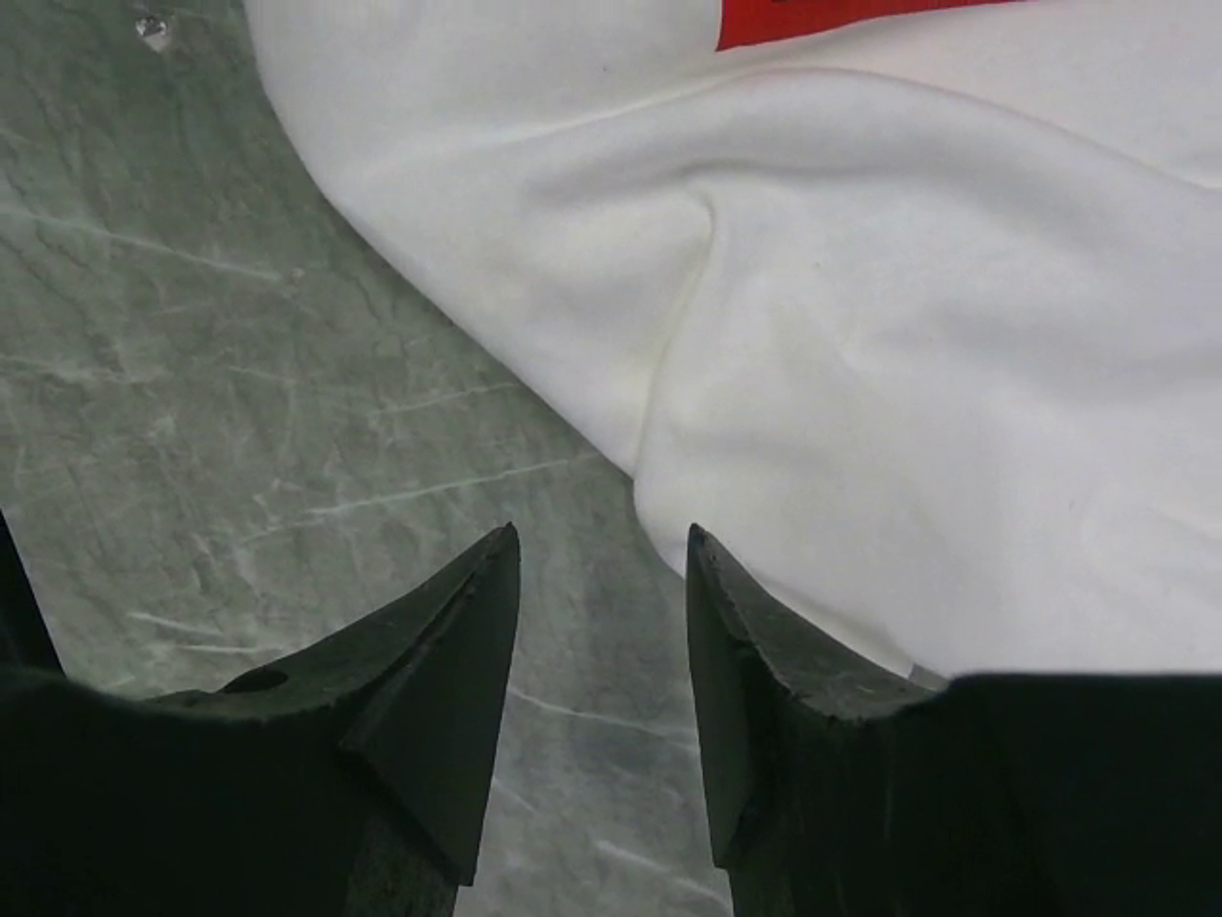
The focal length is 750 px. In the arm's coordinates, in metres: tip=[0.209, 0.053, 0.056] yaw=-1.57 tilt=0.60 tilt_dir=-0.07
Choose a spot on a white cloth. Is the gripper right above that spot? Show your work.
White cloth: pixel (871, 285)
Going straight down, the gripper lands at: (598, 472)
Error right in the image ~ 0.066 m
Error up in the image ~ 0.048 m
Image right, in the arm's axes = (cos(yaw), sin(yaw)) = (cos(-1.57), sin(-1.57)) = (0.001, -1.000)
Image up, in the arm's axes = (-sin(yaw), cos(yaw)) = (1.000, 0.001)
Move = error right * image right + error up * image up = 0.066 * (0.001, -1.000) + 0.048 * (1.000, 0.001) = (0.048, -0.066) m
Target = tip + move = (0.209, 0.053) + (0.048, -0.066) = (0.257, -0.013) m
Length of the move = sqrt(0.048**2 + (-0.066)**2) = 0.082 m
Lined up (within 0.02 m)? 0.082 >= 0.02, so no
